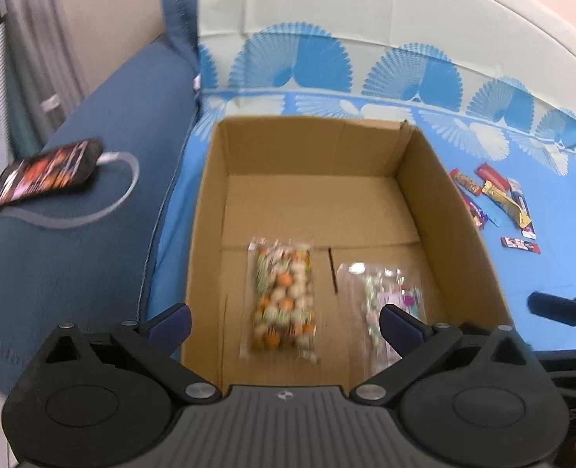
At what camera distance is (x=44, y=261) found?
0.190 m

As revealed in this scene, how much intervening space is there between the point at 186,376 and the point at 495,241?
0.511m

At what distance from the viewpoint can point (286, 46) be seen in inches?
20.11

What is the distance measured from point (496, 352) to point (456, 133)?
2.153 feet

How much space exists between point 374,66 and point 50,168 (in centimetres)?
62.4

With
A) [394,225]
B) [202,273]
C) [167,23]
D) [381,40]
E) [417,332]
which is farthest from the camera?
[381,40]

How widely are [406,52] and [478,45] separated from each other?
20.7 centimetres

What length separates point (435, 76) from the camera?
0.547m

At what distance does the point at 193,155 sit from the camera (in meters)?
0.489

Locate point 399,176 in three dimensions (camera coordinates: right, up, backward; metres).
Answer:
(0.174, 0.090, -0.422)

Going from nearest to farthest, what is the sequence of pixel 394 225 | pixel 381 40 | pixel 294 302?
pixel 294 302 < pixel 394 225 < pixel 381 40

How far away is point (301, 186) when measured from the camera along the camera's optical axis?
415 mm

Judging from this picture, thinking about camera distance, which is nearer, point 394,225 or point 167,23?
point 394,225

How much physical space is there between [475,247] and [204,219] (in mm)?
278

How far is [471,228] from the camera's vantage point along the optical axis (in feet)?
0.864

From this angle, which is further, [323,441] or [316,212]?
[316,212]

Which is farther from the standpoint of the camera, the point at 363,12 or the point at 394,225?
the point at 363,12

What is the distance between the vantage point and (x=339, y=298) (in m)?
0.319

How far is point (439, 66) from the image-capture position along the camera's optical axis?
528 mm

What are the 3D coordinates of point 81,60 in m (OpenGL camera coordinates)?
(-0.663, 0.562, -0.627)

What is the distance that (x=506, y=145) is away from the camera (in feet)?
1.863

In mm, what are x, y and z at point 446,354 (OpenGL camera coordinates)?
(49, -37, -74)

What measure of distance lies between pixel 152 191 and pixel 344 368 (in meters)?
0.301
